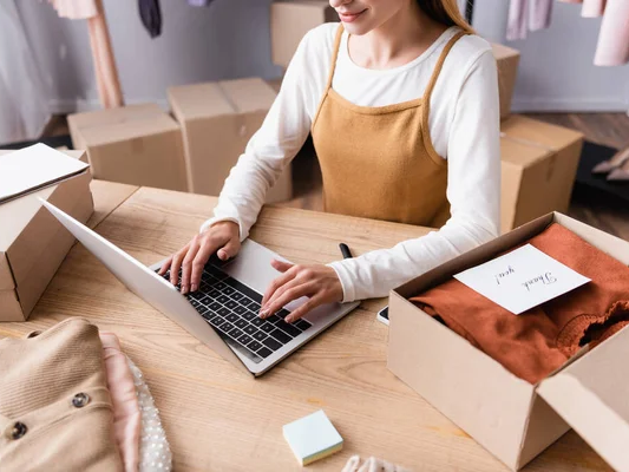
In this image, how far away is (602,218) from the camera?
2513 millimetres

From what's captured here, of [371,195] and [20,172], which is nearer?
[20,172]

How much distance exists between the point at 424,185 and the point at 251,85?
1654 mm

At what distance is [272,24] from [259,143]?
1838mm

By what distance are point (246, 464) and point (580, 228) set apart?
0.52m

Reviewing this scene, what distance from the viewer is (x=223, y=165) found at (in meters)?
2.49

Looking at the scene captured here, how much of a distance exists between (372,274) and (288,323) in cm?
15

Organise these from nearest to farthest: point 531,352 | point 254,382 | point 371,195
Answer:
point 531,352
point 254,382
point 371,195

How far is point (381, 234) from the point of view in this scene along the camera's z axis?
1028 mm

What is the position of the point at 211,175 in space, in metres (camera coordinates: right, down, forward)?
(-0.43, -0.25, 2.48)

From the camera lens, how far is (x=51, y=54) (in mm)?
3214

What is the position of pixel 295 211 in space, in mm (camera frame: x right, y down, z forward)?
(-35, -45, 1111)

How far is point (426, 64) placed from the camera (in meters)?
1.10

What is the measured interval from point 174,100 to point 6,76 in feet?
2.96

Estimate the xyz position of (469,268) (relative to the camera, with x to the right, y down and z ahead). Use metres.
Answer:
(0.19, 0.04, 0.74)

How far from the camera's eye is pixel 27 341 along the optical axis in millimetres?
737

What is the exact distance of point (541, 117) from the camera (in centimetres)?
341

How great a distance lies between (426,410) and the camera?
68 centimetres

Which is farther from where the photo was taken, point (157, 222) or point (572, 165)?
point (572, 165)

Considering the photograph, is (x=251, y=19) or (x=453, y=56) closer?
(x=453, y=56)

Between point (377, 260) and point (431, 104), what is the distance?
0.36m

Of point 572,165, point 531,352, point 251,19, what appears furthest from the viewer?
point 251,19

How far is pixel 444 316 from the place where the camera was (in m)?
0.65
